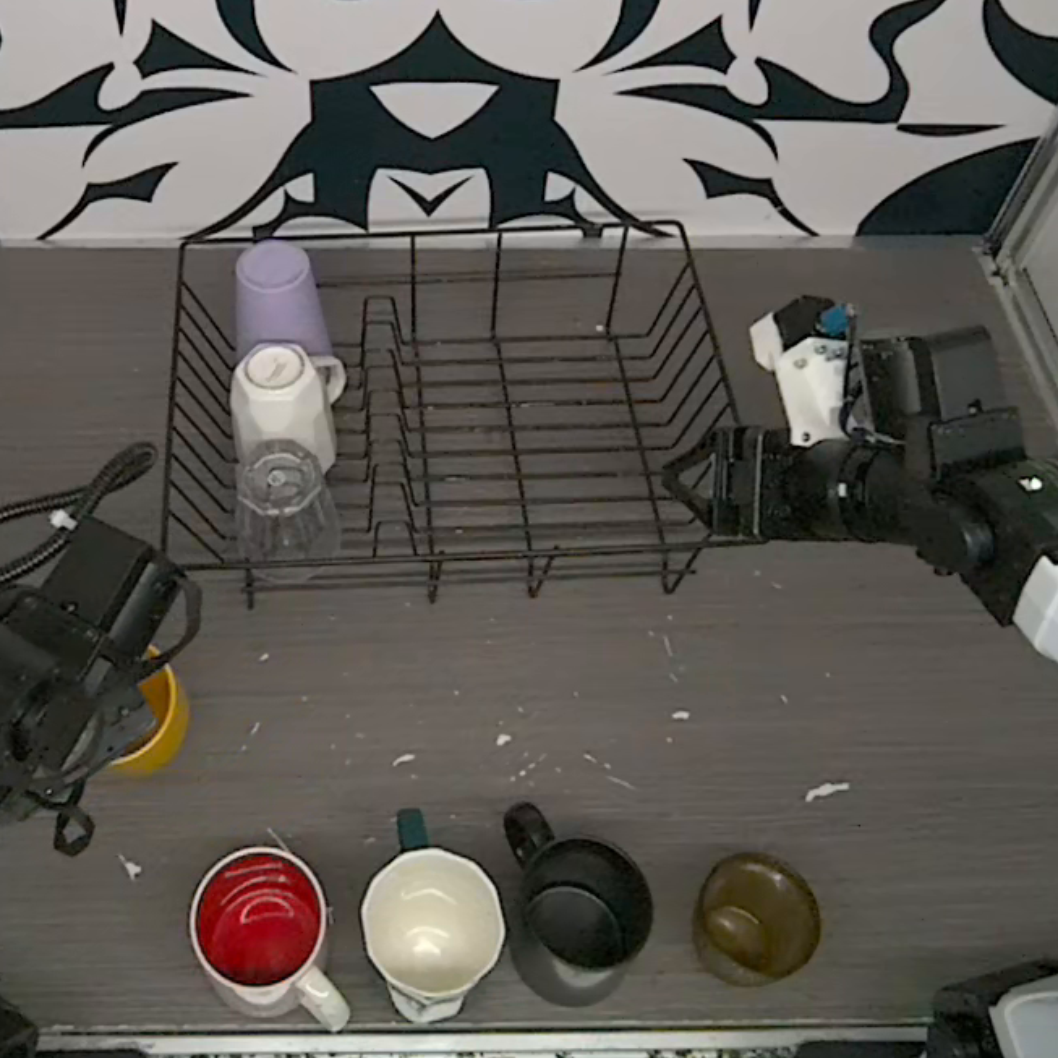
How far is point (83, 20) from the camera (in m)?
1.088
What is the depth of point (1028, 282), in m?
1.273
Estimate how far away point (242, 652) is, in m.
0.959
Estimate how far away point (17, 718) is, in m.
0.526
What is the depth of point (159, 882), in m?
0.848
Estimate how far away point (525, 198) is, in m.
1.240
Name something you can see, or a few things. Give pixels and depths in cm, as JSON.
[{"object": "lavender plastic cup", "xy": [277, 284], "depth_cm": 99.6}, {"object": "white ceramic mug", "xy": [276, 389], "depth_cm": 95.1}, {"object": "black wire dish rack", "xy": [517, 405], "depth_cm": 108.0}, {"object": "black mug", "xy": [587, 903], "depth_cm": 83.0}, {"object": "red and white mug", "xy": [256, 912], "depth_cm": 81.4}, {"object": "olive green glass cup", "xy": [757, 912], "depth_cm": 82.2}]
